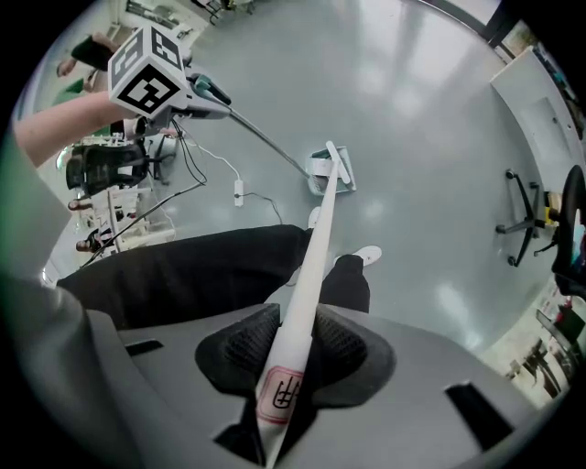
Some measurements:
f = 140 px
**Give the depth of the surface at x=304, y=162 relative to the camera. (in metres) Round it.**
Maybe 0.77 metres.

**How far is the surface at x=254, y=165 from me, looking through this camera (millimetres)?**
Somewhere near 882 millimetres.

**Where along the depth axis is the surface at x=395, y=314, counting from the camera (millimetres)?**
775 millimetres.

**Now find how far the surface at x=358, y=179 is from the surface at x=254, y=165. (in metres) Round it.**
I get 0.68 metres.

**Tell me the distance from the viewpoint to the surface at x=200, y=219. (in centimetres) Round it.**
About 119 centimetres.

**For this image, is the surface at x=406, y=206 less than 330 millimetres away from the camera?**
nope

